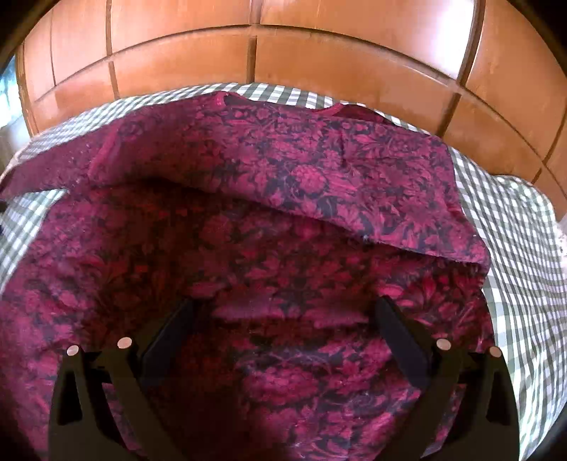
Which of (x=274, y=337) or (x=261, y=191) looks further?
(x=261, y=191)

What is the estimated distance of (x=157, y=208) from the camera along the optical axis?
129 millimetres

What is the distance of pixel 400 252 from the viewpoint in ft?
0.418

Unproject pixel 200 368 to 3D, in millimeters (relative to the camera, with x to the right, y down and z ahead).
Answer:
(-38, 62, 82)

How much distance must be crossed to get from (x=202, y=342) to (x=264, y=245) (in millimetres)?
63

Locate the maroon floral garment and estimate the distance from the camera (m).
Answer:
(269, 255), 0.120 m

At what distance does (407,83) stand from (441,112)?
99 mm

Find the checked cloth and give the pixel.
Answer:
[514,248]

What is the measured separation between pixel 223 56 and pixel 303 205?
0.381 metres

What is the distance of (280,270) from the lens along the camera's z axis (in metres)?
0.115

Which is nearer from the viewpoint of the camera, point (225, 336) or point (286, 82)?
point (225, 336)

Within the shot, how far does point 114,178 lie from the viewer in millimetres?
131

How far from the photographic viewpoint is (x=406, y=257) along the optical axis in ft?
0.411

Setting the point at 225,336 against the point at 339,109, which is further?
the point at 339,109

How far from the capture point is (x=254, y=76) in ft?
1.084

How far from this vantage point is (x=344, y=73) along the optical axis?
0.983ft

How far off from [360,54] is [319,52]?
7.3cm

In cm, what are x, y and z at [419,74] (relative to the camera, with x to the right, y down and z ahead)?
(24.9, -29.2, 26.0)

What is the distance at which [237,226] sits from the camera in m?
0.129
